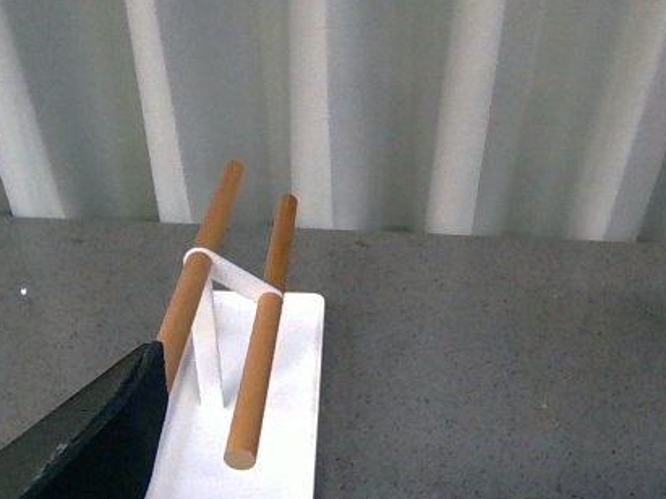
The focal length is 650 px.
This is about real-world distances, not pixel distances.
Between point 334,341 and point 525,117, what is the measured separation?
0.946 ft

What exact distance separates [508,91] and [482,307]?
201mm

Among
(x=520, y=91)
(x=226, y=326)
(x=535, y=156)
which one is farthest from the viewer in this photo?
(x=535, y=156)

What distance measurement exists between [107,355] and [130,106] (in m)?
0.265

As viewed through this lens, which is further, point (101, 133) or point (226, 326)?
point (101, 133)

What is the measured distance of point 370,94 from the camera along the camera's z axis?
1.996 ft

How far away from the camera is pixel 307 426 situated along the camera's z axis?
0.454 meters

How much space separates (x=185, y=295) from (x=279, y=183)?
357mm

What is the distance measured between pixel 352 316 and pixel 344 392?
0.301ft

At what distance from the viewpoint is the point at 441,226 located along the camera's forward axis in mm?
679

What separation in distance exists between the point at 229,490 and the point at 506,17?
434 millimetres

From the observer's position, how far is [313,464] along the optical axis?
0.427 metres

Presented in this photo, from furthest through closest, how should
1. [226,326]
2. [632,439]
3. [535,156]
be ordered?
[535,156]
[226,326]
[632,439]

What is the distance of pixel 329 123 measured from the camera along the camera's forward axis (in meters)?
0.609

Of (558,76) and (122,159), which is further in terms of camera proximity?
(122,159)

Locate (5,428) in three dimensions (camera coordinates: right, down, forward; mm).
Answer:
(-223, 122, 452)

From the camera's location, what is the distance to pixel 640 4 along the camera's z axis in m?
0.542

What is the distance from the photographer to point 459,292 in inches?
23.38

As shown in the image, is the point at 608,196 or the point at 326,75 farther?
the point at 608,196

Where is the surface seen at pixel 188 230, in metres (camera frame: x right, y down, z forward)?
(-0.148, -0.020, 0.674)

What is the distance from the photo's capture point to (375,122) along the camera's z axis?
2.057 feet

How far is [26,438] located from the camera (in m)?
0.078

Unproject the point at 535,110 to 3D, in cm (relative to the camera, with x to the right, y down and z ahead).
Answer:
(19.8, -13.5, 61.9)
